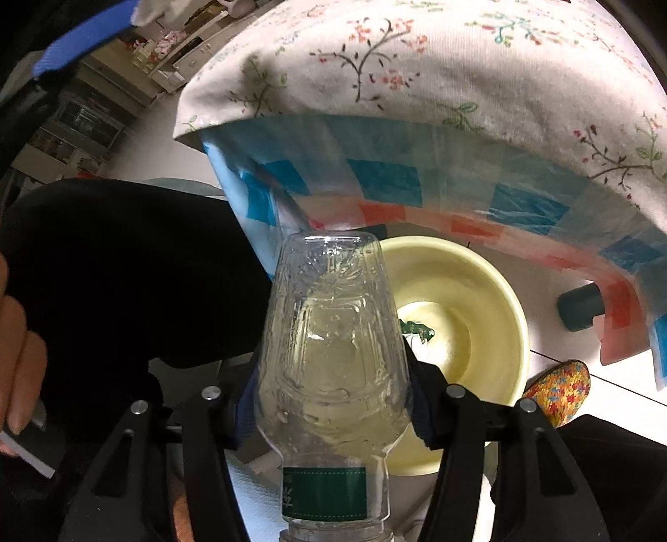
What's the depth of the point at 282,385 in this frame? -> 8.8 centimeters
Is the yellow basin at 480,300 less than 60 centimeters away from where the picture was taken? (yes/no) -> Yes
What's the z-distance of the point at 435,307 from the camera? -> 40.8 centimeters
